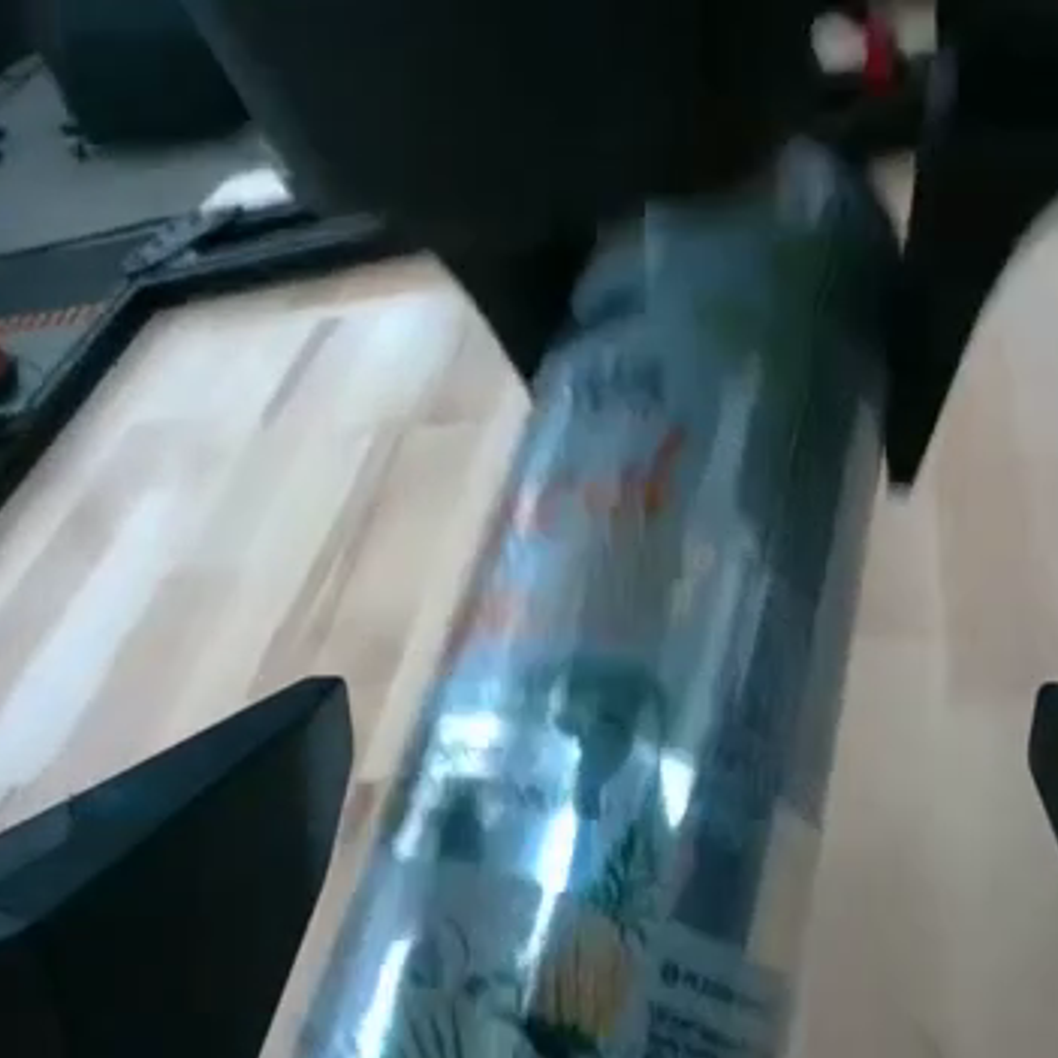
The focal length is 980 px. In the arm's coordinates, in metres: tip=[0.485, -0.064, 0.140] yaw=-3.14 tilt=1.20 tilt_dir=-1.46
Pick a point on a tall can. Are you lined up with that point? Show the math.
Tall can: at (568, 944)
Going straight down, the gripper lands at: (702, 739)
Offset right in the picture ~ -0.015 m
Offset up in the picture ~ -0.022 m
Picture right, in the arm's axes = (cos(yaw), sin(yaw)) = (cos(-3.14), sin(-3.14)) = (-1.000, -0.002)
Picture up, in the arm's axes = (-sin(yaw), cos(yaw)) = (0.002, -1.000)
Move = offset right * picture right + offset up * picture up = -0.015 * (-1.000, -0.002) + (-0.022) * (0.002, -1.000) = (0.015, 0.022) m
New position = tip + move = (0.485, -0.064) + (0.015, 0.022) = (0.500, -0.042) m
Length of the move = sqrt(0.015**2 + 0.022**2) = 0.027 m
Lined up (within 0.02 m)? 0.027 >= 0.02, so no
